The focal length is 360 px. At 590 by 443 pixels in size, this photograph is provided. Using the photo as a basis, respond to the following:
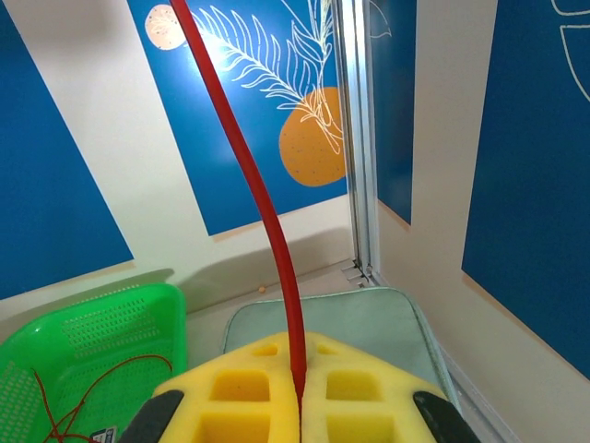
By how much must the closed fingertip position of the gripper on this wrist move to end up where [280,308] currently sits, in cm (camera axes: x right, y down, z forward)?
(-1.8, 8.5, 39.9)

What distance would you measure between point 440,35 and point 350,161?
25.7 centimetres

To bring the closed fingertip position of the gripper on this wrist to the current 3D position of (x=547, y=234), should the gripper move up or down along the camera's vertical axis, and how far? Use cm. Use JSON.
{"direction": "up", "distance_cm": 2.2}

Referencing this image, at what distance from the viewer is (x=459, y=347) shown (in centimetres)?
50.1

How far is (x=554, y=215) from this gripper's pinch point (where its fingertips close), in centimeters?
30.2

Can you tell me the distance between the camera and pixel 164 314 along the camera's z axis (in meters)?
0.567

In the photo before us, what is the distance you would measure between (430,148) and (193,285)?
448 mm

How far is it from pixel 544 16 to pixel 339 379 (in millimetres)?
314

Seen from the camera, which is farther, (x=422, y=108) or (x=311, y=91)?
(x=311, y=91)

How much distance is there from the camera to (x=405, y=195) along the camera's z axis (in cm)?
52.9

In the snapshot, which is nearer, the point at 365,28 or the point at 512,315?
the point at 512,315

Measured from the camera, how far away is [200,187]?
55.8 cm

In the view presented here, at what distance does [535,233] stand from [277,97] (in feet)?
1.206

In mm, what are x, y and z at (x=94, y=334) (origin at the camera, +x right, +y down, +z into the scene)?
(-313, 178, 566)

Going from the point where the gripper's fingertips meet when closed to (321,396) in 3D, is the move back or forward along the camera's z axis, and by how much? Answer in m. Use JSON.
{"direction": "back", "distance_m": 0.030}

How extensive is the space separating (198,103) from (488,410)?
1.818 ft

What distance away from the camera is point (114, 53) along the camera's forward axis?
44.0cm

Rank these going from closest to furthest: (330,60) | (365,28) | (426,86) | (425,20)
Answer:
(425,20), (426,86), (365,28), (330,60)

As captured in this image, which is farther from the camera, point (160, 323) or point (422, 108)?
point (160, 323)

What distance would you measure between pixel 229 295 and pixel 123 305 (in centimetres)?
18.4

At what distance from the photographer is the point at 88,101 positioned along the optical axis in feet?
1.497

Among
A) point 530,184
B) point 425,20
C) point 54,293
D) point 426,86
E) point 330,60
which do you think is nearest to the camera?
point 530,184

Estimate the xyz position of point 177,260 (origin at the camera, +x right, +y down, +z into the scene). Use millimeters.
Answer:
(-194, 66, 607)

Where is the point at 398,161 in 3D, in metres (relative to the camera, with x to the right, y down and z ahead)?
(0.151, -0.085, 0.518)

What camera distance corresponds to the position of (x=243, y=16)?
0.462 metres

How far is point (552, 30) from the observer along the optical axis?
0.259 m

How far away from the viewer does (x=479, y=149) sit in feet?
1.181
